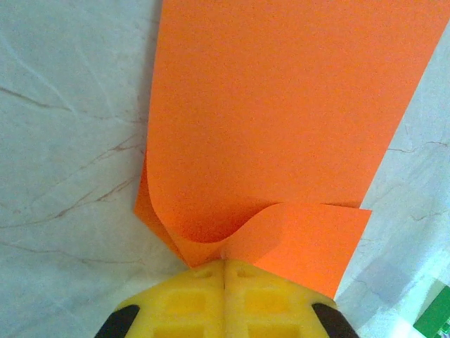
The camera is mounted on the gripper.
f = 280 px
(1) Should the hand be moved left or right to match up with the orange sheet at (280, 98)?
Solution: Right
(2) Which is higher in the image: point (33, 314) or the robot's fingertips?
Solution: The robot's fingertips
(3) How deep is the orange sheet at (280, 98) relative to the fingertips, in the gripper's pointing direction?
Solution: 0.8 cm
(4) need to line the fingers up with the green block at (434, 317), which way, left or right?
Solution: Right
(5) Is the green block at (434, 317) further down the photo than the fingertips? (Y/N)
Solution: Y
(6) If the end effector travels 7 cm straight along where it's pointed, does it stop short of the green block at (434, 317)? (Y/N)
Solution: Y
